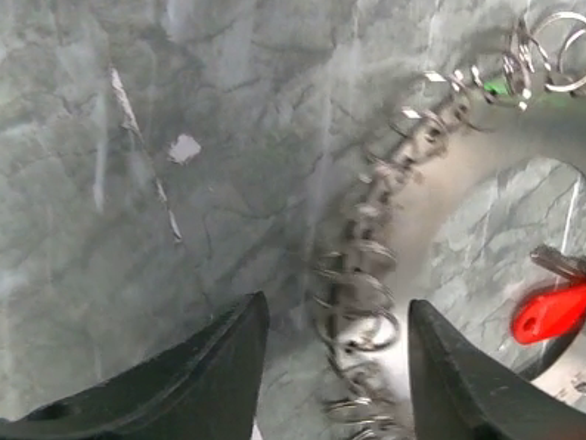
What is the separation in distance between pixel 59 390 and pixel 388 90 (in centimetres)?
11.0

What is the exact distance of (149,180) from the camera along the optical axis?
135 mm

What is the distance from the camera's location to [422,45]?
155 mm

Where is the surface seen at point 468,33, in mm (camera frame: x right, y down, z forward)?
(50, -53, 160)

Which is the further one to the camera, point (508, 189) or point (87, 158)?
point (508, 189)

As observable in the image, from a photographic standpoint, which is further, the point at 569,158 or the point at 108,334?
the point at 569,158

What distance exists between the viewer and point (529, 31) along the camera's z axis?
169 millimetres

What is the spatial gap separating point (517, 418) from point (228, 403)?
0.05 m

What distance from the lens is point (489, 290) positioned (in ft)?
0.63

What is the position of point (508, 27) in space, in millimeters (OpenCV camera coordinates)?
(64, -57, 166)

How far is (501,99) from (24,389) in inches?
5.87

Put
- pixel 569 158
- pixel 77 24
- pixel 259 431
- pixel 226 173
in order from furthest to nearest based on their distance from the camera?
pixel 569 158
pixel 259 431
pixel 226 173
pixel 77 24

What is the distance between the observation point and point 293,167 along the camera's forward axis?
0.15m

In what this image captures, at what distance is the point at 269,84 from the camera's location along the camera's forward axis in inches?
5.53

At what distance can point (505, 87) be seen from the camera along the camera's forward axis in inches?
6.75

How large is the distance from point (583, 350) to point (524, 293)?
0.172 ft

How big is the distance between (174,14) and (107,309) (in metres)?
0.07

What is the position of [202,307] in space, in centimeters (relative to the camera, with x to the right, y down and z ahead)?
(-2.2, 2.2, 14.9)

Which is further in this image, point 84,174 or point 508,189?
point 508,189

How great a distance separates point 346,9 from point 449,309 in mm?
100

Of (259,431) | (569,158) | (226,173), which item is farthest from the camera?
(569,158)

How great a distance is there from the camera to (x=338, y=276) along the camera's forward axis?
16.3cm

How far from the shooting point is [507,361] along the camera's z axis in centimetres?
20.6
